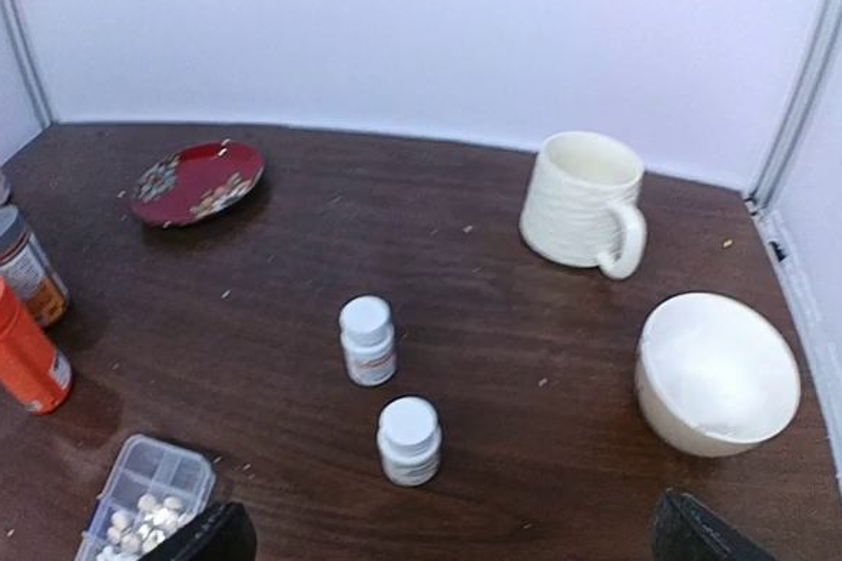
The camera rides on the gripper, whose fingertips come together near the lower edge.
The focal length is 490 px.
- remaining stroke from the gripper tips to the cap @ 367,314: 0.20 m
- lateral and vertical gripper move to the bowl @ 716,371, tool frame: right: 0.20 m, then down: 0.10 m
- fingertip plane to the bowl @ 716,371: 0.20 m
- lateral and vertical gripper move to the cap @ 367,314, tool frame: left: 0.05 m, then down: 0.06 m
